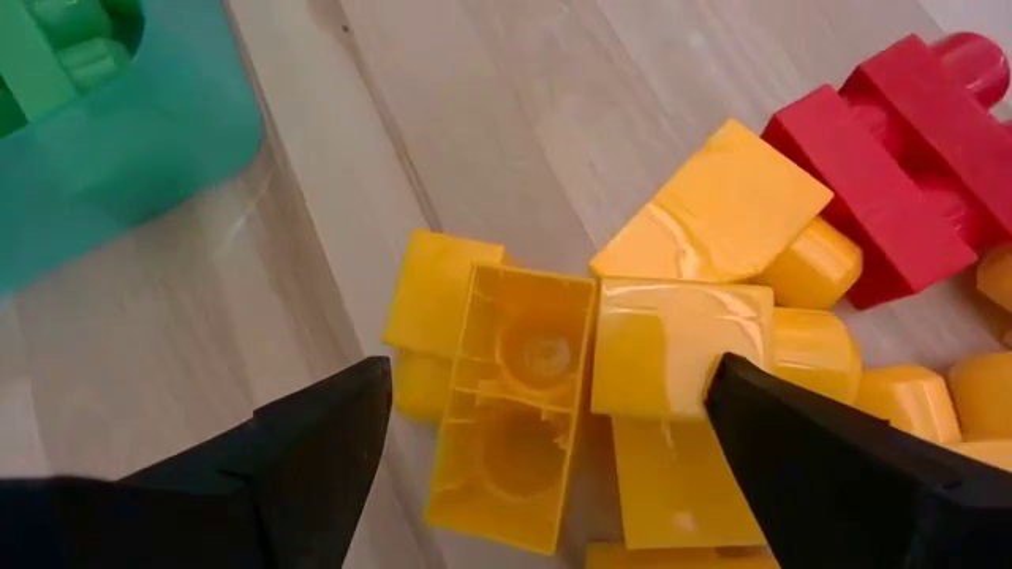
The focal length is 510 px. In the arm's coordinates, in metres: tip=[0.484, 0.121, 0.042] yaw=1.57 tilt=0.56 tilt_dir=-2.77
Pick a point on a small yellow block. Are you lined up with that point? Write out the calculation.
Small yellow block: at (729, 212)
Spot straight below the gripper: (577, 372)
Error right in the image ≈ 0.040 m
Error up in the image ≈ 0.039 m
Image right, in the arm's axes = (cos(yaw), sin(yaw)) = (cos(1.57), sin(1.57)) = (0.001, 1.000)
Image up, in the arm's axes = (-sin(yaw), cos(yaw)) = (-1.000, 0.001)
Move = error right * image right + error up * image up = 0.040 * (0.001, 1.000) + 0.039 * (-1.000, 0.001) = (-0.039, 0.040) m
Target = tip + move = (0.484, 0.121) + (-0.039, 0.040) = (0.445, 0.161) m
Distance to move = sqrt((-0.039)^2 + 0.040^2) = 0.056 m
Lined up (within 0.02 m)? 0.056 >= 0.02, so no
